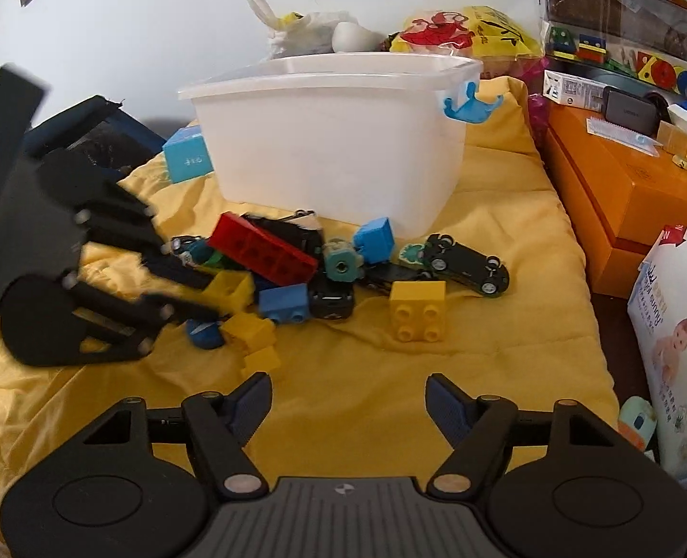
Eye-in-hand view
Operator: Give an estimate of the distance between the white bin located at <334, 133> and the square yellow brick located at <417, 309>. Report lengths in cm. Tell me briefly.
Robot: The distance is about 14.9 cm.
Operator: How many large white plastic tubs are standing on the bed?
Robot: There is one large white plastic tub.
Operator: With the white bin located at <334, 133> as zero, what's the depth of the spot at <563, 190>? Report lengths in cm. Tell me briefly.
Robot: Estimated 8.1 cm.
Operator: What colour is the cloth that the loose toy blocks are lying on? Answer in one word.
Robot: Yellow
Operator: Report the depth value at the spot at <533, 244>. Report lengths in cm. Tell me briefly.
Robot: Looks like 25.9 cm.
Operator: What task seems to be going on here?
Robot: Tidying up scattered toys
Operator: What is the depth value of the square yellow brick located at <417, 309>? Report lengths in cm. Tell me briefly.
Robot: Roughly 19.7 cm from the viewpoint.
